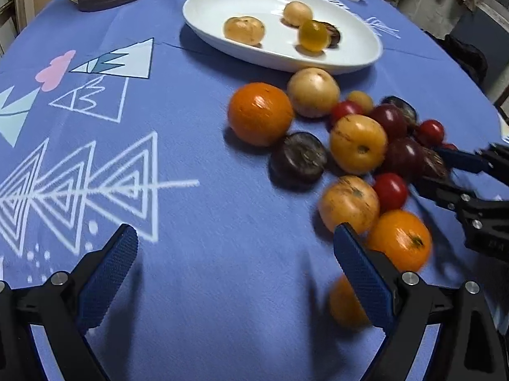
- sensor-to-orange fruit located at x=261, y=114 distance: 16.4 centimeters
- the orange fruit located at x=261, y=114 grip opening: 4.5 centimeters
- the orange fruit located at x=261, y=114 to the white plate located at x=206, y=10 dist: 22.9 centimeters
